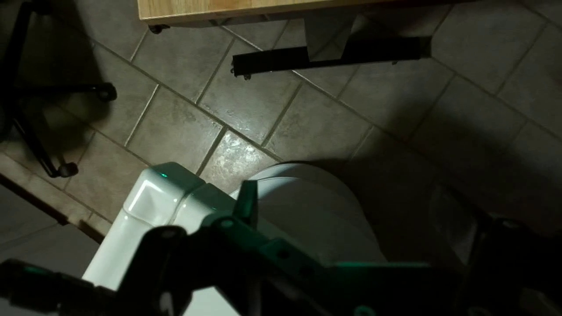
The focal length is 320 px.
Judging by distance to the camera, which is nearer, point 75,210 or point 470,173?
point 470,173

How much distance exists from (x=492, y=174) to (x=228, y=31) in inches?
45.34

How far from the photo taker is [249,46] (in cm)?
124.9

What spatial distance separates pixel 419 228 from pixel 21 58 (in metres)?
1.80

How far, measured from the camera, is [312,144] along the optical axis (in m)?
1.27

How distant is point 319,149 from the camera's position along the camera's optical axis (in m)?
1.27

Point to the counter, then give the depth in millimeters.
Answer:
[152, 199], 330 millimeters

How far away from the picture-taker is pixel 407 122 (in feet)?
4.04

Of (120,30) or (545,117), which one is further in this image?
(120,30)

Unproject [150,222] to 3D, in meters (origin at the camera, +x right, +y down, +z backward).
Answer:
(-0.138, 0.066, -0.334)

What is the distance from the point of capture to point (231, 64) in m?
1.16

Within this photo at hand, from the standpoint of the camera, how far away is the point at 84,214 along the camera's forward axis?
4.661 ft

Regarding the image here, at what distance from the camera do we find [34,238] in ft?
3.96

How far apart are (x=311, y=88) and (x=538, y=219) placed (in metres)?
1.00

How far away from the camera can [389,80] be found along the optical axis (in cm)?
121.8

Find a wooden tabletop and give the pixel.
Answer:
[246, 8]

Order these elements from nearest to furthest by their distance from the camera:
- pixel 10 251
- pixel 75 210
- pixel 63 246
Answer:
1. pixel 10 251
2. pixel 63 246
3. pixel 75 210

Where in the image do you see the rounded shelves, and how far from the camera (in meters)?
[308, 210], 0.637 meters

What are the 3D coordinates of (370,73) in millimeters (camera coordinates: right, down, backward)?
(330, -325, -1219)

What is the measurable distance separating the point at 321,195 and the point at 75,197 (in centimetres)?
114.3

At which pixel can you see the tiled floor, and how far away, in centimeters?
(246, 105), 128.0 centimeters
